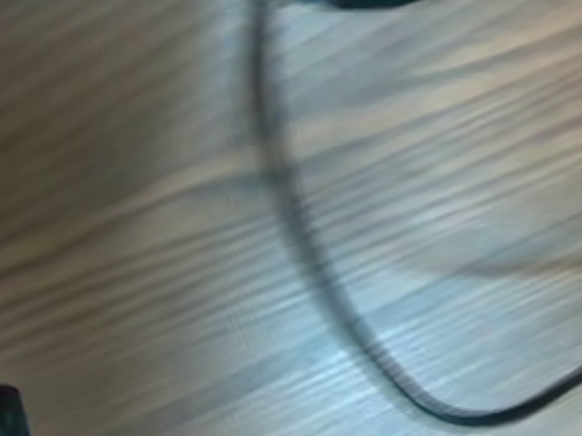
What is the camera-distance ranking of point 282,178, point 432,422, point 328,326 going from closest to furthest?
point 282,178 → point 328,326 → point 432,422

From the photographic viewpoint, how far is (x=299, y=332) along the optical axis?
238mm

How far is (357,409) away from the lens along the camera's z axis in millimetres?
253

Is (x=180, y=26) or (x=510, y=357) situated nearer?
(x=180, y=26)

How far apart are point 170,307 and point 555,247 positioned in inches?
5.43

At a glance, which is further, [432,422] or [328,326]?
[432,422]

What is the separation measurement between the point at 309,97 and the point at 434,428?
0.457ft

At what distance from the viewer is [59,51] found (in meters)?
0.196

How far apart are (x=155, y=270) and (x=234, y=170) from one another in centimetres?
4.1

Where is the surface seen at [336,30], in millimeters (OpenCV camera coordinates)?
(14, -57, 203)

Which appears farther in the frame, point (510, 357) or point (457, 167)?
point (510, 357)

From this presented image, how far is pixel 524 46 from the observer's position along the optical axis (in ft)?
0.698

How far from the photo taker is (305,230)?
22.5cm

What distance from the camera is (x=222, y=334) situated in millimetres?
235

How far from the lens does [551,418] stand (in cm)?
26.9

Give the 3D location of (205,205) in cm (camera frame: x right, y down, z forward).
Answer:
(-2.6, -0.4, 21.8)

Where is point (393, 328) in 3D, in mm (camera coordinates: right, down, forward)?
(37, 40, 243)

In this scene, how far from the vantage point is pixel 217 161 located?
8.39 inches

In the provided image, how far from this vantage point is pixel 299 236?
0.740 ft

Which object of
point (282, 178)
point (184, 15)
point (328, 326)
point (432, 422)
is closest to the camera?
point (184, 15)

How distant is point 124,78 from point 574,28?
0.472ft

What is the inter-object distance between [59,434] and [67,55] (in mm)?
127

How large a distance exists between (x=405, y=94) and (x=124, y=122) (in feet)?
0.285
